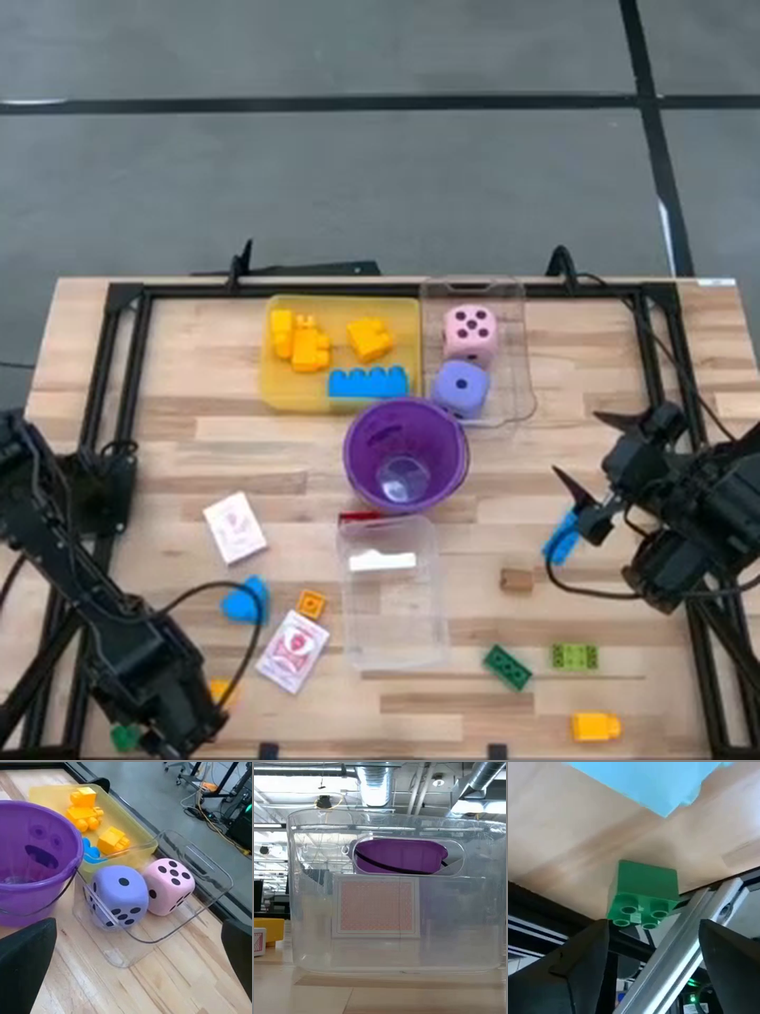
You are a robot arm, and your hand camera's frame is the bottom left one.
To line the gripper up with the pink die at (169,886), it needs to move 7.5 cm right.
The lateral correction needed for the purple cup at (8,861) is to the left.
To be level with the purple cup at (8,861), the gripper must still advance 26.7 cm.
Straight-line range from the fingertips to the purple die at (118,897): 22.4 cm.
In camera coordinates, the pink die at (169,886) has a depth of 38.7 cm.
